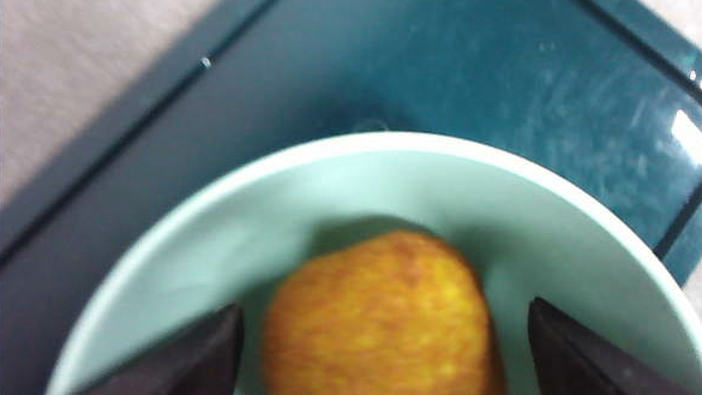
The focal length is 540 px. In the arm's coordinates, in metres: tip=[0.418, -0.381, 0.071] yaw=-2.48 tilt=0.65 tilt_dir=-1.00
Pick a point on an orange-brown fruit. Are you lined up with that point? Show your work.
Orange-brown fruit: at (379, 358)
Where the gripper would land if lowered straight down: (392, 316)
Error right in the picture ≈ -0.003 m
Error up in the picture ≈ -0.009 m
Picture right, in the arm's axes = (cos(yaw), sin(yaw)) = (cos(-2.48), sin(-2.48)) = (-0.789, -0.614)
Picture up, in the arm's axes = (-sin(yaw), cos(yaw)) = (0.614, -0.789)
Move = error right × picture right + error up × picture up = -0.003 × (-0.789, -0.614) + (-0.009) × (0.614, -0.789) = (-0.003, 0.009) m
Goal = tip + move = (0.418, -0.381) + (-0.003, 0.009) = (0.415, -0.372) m
Length of the move = √((-0.003)² + 0.009²) = 0.009 m
Lined up (within 0.02 m)? 0.009 < 0.02, so yes
